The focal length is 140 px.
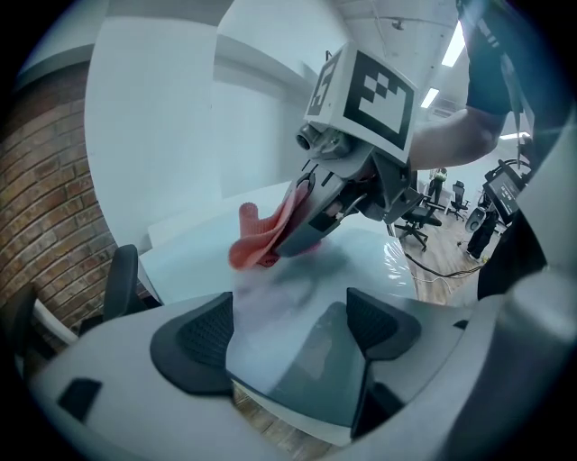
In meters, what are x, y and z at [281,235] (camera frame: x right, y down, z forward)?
(-0.009, 0.006, 0.136)

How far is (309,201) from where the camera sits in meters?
0.12

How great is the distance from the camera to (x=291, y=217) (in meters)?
0.13

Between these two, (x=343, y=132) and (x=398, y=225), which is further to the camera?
(x=398, y=225)

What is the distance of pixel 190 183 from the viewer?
407 millimetres

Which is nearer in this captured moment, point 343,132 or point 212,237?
point 343,132

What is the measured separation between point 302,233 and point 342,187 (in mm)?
54

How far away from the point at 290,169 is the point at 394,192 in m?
1.12

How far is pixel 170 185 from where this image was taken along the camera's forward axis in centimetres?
35.3

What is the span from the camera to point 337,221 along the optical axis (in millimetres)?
124

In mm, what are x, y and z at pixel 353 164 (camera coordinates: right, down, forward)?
(50, -51, 96)

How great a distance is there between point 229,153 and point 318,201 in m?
0.77

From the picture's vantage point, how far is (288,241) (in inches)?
5.25

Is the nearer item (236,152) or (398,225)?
(236,152)

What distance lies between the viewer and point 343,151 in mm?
100

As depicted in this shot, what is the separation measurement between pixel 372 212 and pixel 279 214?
0.334 ft

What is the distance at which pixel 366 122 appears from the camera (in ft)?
0.24
